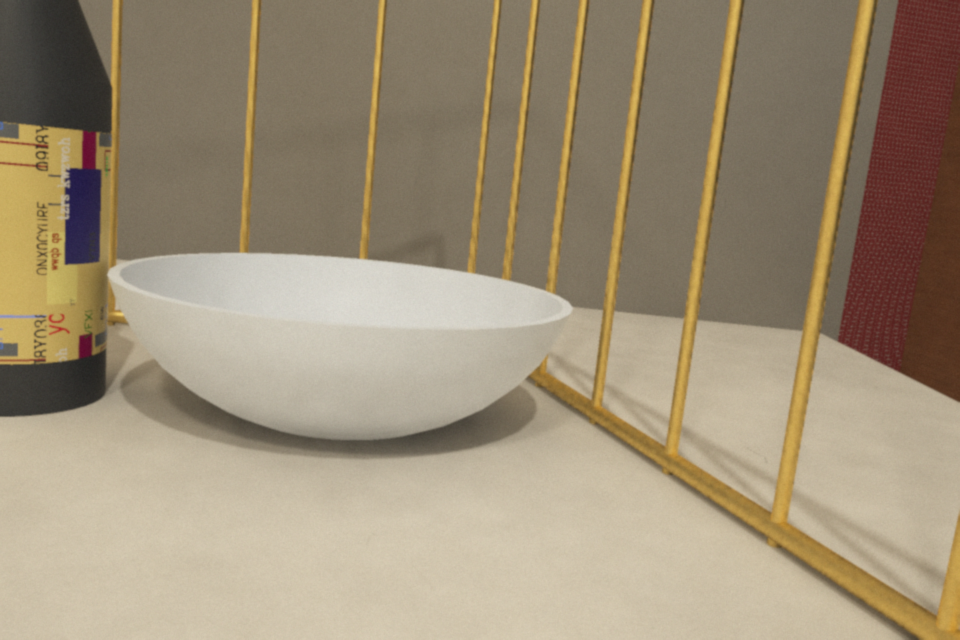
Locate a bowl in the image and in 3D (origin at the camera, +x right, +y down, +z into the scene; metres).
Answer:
(331,357), at (-0.035, 0.009, 0.197)

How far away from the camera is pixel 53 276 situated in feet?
0.749

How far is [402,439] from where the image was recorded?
244 millimetres

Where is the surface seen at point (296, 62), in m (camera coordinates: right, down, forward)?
(-0.115, -0.162, 0.521)

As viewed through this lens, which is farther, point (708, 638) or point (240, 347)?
point (240, 347)

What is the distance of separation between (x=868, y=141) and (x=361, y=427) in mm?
427

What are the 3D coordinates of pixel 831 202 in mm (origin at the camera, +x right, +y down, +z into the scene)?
(76, -26, 180)

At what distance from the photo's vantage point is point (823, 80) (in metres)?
0.512

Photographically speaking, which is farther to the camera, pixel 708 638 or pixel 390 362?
pixel 390 362

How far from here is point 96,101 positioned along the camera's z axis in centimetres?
23.2

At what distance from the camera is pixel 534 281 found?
0.539 meters

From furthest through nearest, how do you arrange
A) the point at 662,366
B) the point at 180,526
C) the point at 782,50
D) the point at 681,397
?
the point at 782,50 → the point at 662,366 → the point at 681,397 → the point at 180,526

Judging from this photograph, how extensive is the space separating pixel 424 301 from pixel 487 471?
0.360 feet

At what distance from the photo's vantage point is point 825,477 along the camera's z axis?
24.8cm

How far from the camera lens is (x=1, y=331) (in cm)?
22.4

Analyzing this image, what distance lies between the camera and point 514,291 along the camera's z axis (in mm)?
300

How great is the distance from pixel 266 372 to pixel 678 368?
4.40 inches

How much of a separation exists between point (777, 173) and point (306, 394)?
407mm
